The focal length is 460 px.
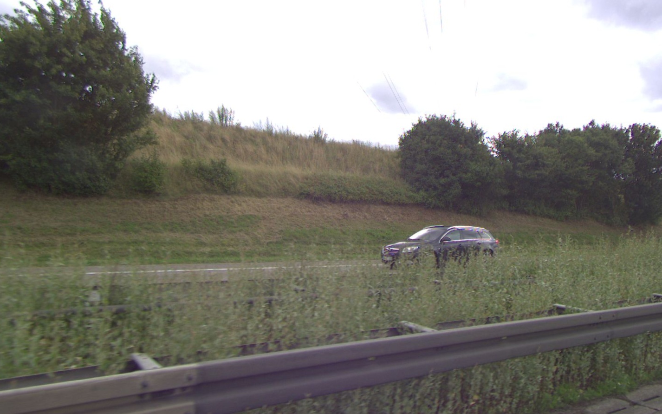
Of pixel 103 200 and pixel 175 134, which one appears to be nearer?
pixel 103 200

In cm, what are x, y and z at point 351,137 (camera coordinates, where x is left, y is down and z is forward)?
(-164, -533, 3723)

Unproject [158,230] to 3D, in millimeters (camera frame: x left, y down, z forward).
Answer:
(6972, 913, 18330)

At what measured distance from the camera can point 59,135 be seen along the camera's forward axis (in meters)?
17.8

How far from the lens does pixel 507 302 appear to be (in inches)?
171

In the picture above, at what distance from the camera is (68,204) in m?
17.9

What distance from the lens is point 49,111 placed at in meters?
16.2

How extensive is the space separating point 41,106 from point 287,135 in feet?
57.6

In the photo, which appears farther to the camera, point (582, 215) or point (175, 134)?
point (582, 215)

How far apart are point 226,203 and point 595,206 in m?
33.1

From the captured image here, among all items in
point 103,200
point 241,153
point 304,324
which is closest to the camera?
point 304,324

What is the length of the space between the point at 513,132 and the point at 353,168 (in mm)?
11619

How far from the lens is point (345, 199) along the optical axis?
26017 mm

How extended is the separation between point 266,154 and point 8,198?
1504cm

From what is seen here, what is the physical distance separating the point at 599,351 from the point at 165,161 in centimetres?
2100

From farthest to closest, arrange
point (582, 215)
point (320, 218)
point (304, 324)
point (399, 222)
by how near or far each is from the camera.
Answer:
point (582, 215)
point (399, 222)
point (320, 218)
point (304, 324)

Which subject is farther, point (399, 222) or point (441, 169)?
point (441, 169)

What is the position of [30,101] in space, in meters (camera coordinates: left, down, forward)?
(10.69, -3.61, 16.28)

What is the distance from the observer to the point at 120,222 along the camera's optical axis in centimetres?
1788

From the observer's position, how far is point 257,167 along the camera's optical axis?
2519cm

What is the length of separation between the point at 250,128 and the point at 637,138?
31060 millimetres

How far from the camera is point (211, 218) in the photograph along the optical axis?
20150 millimetres

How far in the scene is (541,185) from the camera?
35.3 m
